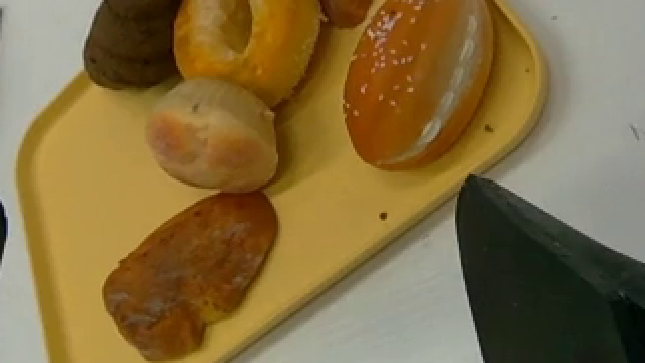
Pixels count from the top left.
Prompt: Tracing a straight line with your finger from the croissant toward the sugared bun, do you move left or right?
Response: right

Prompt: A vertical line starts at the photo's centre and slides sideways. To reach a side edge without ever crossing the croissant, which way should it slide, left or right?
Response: right

